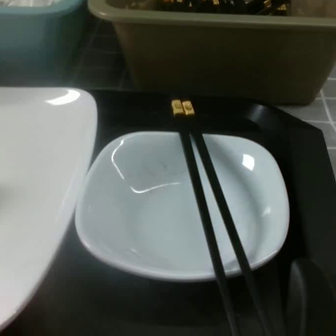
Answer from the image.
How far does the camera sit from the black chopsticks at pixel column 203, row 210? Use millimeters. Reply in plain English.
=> That's 282 millimetres.
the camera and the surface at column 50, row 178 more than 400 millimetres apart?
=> Nope.
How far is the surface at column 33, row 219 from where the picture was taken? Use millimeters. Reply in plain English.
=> Approximately 292 millimetres.
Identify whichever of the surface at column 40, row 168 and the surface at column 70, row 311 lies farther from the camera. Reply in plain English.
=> The surface at column 40, row 168 is the more distant one.
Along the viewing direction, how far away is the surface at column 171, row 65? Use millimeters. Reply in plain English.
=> I'd estimate 383 millimetres.
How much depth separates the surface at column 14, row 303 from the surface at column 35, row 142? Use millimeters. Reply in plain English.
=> By about 120 millimetres.
